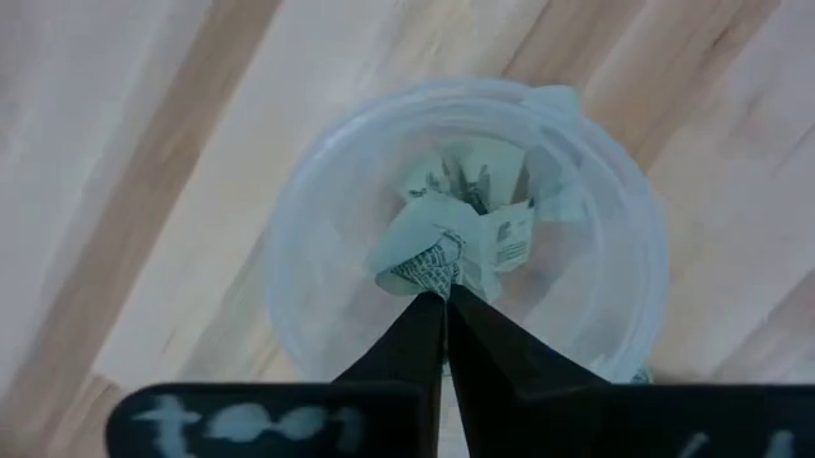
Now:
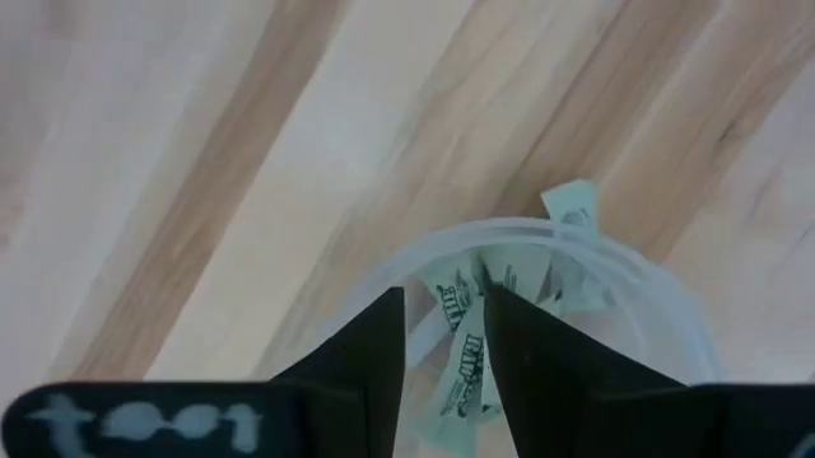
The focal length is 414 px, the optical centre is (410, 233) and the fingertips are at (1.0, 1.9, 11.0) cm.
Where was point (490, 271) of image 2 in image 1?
[465, 171]
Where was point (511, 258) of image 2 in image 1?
[486, 159]
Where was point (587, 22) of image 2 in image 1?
out of view
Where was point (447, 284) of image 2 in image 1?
[420, 187]
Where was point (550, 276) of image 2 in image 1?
[526, 179]
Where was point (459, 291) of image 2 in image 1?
[431, 190]
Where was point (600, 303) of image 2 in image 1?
[576, 214]
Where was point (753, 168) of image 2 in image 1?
[746, 77]
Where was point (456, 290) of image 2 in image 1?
[428, 190]
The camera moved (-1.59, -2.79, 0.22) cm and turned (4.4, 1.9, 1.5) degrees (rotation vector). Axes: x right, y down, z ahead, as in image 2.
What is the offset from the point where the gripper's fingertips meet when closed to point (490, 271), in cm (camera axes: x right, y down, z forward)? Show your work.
Same point in image 1: (465, 171)
Lens distortion: small
With the camera's turn undone = (465, 171) rotated by (-4.4, -1.9, -1.5) degrees = (449, 202)
Shift in y = 202 - 271 = -69 px
Pixels from centre = 202 - 233 = -31 px
Depth = (focal length × move down - pixels from centre × move ahead) / shift = (414 × (-2.79) - (-31) × 0.22) / (-69) = (-1155.06 - (-6.82)) / (-69) = -1148.24 / (-69) = 16.6 cm
Right of the camera = (x - centre x) × depth / focal length = (490 - 410) × 16.6 / 414 = 3.2 cm
Down from the camera = (y - centre y) × depth / focal length = (271 - 233) × 16.6 / 414 = 1.5 cm
From the fingertips = (right, down, depth) - fingertips = (3.2, 1.5, 16.6) - (1.0, 1.9, 11.0) = (2.2, -0.4, 5.6) cm
Between the fingers? no
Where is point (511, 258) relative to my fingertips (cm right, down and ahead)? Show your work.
Same point in image 1: (486, 159)
Lens distortion: small
With the camera's turn undone = (486, 159) rotated by (-4.4, -1.9, -1.5) degrees = (470, 190)
Shift in y = 190 - 258 = -68 px
Pixels from centre = 190 - 233 = -43 px
Depth = (focal length × move down - pixels from centre × move ahead) / shift = (414 × (-2.79) - (-43) × 0.22) / (-68) = (-1155.06 - (-9.46)) / (-68) = -1145.6 / (-68) = 16.8 cm
Right of the camera = (x - centre x) × depth / focal length = (511 - 410) × 16.8 / 414 = 4.1 cm
Down from the camera = (y - centre y) × depth / focal length = (258 - 233) × 16.8 / 414 = 1.0 cm
From the fingertips = (right, down, depth) - fingertips = (4.1, 1.0, 16.8) - (1.0, 1.9, 11.0) = (3.1, -0.9, 5.8) cm
Between the fingers? no
